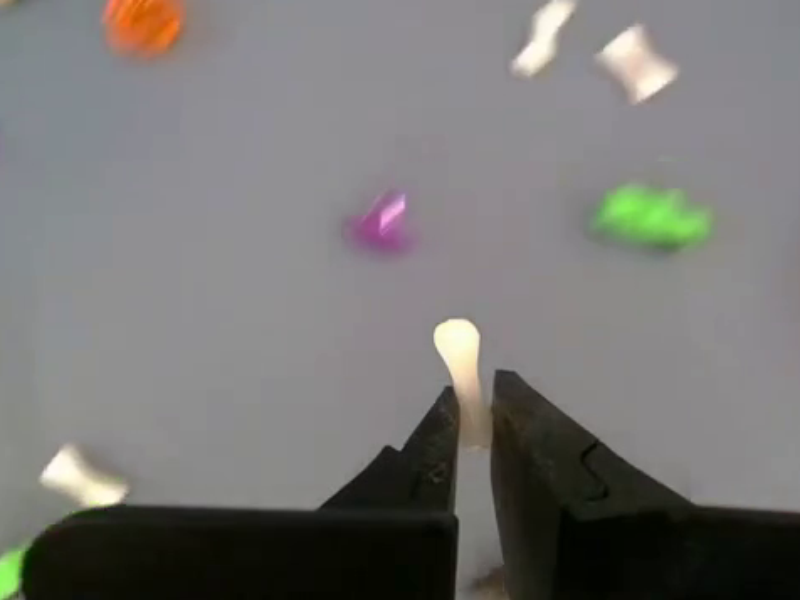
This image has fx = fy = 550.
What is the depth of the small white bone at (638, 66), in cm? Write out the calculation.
Physical size: about 2.5 cm
Edge pixels: (616, 37), (658, 90)
Apparent size = sqrt((658 - 616)^2 + (90 - 37)^2) = 68 px
Distance from the camera = focal length * physical size / apparent size = 550 * 2.5 / 68 = 20.2 cm
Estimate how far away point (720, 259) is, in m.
0.193
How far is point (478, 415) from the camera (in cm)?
8.9
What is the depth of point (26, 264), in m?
0.181
